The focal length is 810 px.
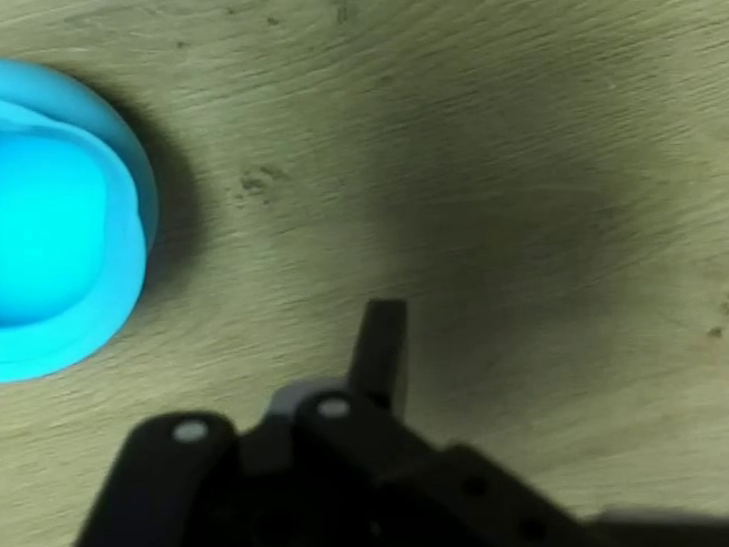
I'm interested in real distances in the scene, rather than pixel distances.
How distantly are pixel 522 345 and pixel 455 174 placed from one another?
10.3 centimetres

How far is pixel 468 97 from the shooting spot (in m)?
0.345

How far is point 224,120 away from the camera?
337 mm

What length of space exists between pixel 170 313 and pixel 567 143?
7.63 inches

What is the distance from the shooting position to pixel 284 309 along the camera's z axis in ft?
1.253

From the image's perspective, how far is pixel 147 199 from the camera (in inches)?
11.42

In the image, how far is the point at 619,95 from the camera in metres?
0.352

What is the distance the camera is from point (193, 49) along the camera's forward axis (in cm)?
32.3

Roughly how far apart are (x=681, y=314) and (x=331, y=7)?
0.239m

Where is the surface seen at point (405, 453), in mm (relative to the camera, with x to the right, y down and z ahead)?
(5, 23, 106)

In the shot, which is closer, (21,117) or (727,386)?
(21,117)

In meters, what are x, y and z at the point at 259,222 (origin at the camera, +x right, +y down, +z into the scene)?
(-0.045, -0.022, 0.360)

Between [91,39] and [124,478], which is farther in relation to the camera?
[91,39]

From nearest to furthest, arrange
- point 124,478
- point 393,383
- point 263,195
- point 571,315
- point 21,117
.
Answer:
point 124,478
point 393,383
point 21,117
point 263,195
point 571,315

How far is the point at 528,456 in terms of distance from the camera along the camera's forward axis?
1.467 ft

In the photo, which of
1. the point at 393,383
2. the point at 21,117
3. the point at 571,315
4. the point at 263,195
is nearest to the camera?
the point at 393,383

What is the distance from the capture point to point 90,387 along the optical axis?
0.387 m

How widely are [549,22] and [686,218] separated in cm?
12.4

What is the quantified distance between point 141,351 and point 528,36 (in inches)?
8.70

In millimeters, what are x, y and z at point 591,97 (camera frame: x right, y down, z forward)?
(101, -78, 351)

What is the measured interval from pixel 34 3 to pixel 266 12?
0.082 metres

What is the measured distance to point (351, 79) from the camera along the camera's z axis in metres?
0.335

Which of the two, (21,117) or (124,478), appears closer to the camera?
(124,478)
